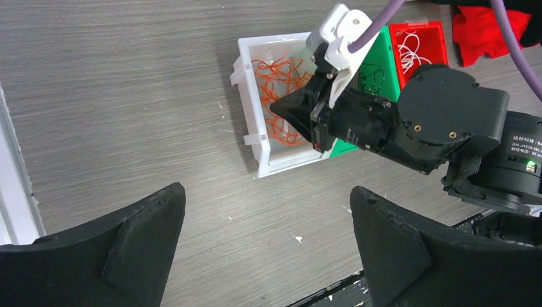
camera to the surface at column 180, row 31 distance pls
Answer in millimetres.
It's about 384 millimetres away.
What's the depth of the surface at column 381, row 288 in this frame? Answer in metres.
It's 0.107 metres away.
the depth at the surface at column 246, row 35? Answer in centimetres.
About 41.8 centimetres from the camera.
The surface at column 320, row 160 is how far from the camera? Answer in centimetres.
Roughly 46.5 centimetres.
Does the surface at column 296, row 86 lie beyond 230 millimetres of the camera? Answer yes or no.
Yes
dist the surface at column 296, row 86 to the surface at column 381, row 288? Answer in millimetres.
Just about 373 millimetres.
